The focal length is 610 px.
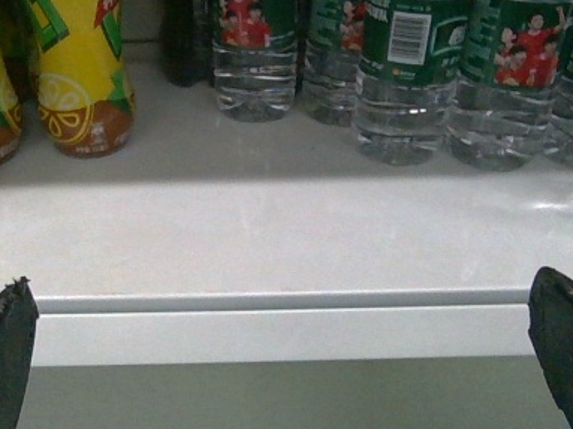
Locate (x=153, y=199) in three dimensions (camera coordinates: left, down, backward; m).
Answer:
(0.085, -0.009, -0.376)

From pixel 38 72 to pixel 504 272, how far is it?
12.33 inches

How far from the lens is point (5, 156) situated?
396 millimetres

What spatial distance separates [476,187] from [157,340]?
231mm

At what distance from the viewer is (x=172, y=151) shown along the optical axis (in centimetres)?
42.7

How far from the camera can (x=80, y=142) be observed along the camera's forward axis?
0.397m

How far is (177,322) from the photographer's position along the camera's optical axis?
303 millimetres

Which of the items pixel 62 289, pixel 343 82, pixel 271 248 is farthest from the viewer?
pixel 343 82

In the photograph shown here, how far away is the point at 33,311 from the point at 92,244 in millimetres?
243

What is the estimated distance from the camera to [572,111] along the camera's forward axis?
0.414m

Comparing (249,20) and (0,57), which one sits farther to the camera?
(249,20)

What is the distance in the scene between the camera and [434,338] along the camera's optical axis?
32.7cm

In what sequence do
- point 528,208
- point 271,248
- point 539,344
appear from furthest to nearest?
point 528,208 > point 271,248 > point 539,344

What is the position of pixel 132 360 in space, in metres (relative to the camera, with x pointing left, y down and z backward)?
(0.079, 0.076, -0.307)

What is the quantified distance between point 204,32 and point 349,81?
0.130 m

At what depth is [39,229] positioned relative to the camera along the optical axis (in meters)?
0.343

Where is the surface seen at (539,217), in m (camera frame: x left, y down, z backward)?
(-0.153, 0.001, -0.384)

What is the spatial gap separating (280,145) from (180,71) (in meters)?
0.134

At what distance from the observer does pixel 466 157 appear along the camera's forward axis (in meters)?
0.430

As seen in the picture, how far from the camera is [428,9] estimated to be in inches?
14.24

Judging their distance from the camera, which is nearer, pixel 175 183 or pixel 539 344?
pixel 539 344

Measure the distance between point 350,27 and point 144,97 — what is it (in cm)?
18.6
